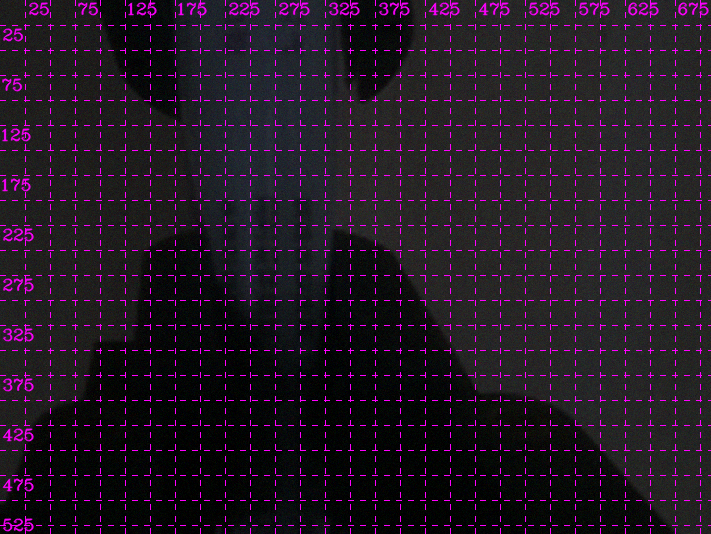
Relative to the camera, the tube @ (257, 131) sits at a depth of 8 centimetres.
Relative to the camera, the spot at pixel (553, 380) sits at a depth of 20 centimetres.
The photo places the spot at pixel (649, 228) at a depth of 19 centimetres.
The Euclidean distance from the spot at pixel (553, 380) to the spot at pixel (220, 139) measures 13 centimetres.
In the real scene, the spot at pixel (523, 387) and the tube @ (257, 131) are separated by 13 centimetres, point to point.
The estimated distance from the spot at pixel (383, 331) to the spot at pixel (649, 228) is 13 centimetres.
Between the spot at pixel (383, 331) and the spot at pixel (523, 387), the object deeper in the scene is the spot at pixel (523, 387).
